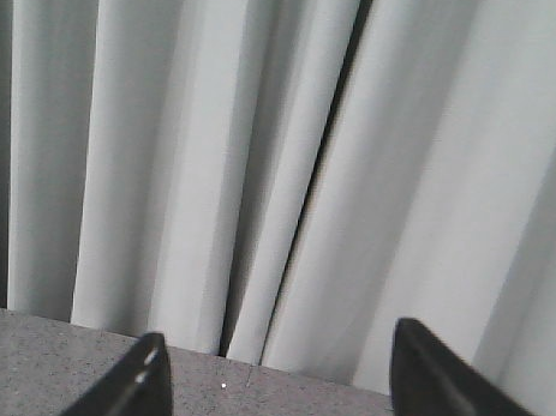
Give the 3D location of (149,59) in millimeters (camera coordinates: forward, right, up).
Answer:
(630, -137, 158)

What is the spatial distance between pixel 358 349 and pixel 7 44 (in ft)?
1.785

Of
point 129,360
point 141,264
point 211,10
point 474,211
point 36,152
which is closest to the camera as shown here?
point 129,360

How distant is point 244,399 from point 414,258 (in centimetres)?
24.8

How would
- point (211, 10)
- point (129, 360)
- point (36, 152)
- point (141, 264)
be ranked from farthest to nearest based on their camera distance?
1. point (141, 264)
2. point (36, 152)
3. point (211, 10)
4. point (129, 360)

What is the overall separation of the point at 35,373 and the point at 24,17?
0.373 metres

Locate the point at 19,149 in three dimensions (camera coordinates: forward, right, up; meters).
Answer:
(0.664, -0.289, 0.066)

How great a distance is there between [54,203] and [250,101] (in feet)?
0.922

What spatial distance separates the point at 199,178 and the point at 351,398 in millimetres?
307

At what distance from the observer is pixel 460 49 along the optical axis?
595 millimetres

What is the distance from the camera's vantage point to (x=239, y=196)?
2.146 ft

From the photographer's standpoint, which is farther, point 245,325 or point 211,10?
point 245,325

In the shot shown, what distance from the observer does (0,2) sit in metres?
0.648

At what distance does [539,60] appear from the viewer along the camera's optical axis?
22.29 inches

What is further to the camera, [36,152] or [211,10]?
[36,152]

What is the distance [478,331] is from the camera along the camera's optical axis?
65.9cm

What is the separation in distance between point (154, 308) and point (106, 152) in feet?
0.679

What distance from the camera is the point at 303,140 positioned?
610 mm

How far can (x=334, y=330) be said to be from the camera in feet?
2.338

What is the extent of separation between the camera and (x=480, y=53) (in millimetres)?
590

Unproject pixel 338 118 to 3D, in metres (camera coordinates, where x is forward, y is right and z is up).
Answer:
(0.608, 0.062, 0.093)

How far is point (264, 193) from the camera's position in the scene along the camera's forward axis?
2.139ft

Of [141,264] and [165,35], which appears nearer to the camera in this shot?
[165,35]
